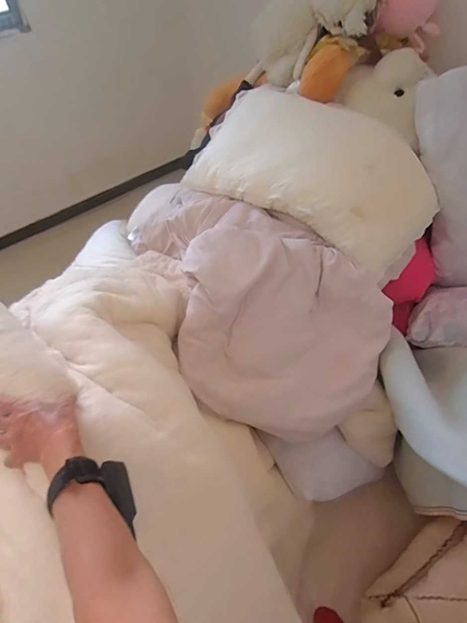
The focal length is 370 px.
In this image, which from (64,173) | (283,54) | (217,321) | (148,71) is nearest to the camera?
(217,321)

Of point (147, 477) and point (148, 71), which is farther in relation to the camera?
point (148, 71)

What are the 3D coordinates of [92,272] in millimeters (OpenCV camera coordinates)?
(-312, -86, 808)

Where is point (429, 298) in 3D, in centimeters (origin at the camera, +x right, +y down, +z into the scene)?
(53.7, -3.5, 100.3)

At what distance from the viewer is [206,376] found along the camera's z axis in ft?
2.53

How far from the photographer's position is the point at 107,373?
1.891 ft

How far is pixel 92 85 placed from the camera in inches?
72.30

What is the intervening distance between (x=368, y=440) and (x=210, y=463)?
1.500 feet

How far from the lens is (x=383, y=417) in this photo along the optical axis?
2.726ft

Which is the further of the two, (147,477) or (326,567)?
(326,567)

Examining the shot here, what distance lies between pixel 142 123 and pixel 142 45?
0.36 m

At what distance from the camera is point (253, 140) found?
3.081 ft

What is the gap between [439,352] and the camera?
36.44 inches

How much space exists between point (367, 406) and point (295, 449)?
19.6 cm

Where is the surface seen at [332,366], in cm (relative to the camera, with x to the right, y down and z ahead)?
(22.9, 12.7, 84.6)

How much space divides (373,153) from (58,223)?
1936 mm

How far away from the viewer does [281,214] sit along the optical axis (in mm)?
966

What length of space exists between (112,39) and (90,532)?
2.06 metres

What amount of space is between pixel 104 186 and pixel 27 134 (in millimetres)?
443

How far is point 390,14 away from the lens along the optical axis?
100.7cm

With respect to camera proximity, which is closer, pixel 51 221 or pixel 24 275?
pixel 24 275

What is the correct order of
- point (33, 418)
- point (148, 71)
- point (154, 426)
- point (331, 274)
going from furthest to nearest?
point (148, 71)
point (331, 274)
point (154, 426)
point (33, 418)

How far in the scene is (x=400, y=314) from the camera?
1067mm
